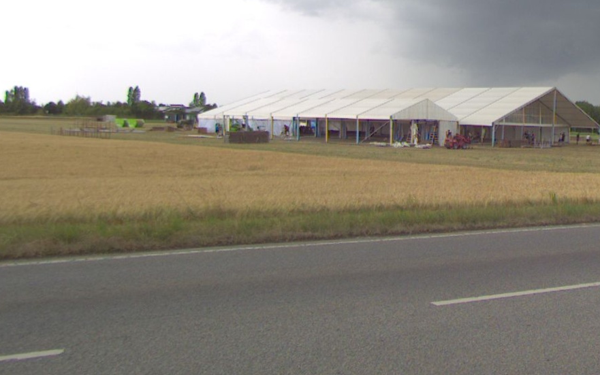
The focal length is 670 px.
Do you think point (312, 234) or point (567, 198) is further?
point (567, 198)

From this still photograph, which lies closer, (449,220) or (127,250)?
(127,250)

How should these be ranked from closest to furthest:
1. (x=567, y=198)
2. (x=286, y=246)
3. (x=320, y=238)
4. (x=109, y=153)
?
(x=286, y=246) → (x=320, y=238) → (x=567, y=198) → (x=109, y=153)

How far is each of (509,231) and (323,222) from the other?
2.86 m

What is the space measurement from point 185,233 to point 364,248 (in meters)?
2.51

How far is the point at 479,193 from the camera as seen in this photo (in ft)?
50.8

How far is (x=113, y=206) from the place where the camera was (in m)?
13.2

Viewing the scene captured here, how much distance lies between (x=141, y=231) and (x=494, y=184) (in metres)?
11.3

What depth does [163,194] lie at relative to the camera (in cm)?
1448

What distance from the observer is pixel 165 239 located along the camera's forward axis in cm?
950

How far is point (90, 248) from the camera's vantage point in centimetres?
914

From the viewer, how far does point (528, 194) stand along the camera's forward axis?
15.9 meters

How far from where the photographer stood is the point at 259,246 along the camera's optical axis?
917 centimetres

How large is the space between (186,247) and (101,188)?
675 cm

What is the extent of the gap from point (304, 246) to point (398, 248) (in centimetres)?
126

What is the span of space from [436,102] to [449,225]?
68.1 metres

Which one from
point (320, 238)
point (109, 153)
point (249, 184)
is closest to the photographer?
point (320, 238)

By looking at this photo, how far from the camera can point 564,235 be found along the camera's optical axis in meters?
9.82

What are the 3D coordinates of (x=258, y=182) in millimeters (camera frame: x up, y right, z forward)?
(146, -985, 17594)

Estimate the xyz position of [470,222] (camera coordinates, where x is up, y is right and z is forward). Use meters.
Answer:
(-0.59, 2.86, 11.09)

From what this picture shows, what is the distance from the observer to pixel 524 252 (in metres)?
8.26

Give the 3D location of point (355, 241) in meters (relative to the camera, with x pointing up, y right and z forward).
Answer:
(-0.72, 0.78, 9.32)
